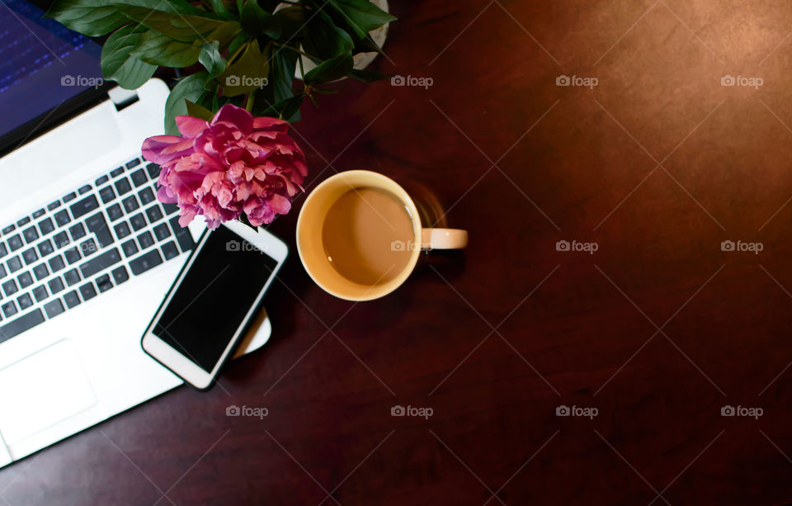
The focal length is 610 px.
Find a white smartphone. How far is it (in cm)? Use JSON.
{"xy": [214, 302], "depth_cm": 50.0}
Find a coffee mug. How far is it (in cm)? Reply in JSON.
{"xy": [365, 234], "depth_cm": 47.0}
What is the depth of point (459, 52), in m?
0.485
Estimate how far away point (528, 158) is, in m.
0.482
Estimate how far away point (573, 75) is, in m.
0.477
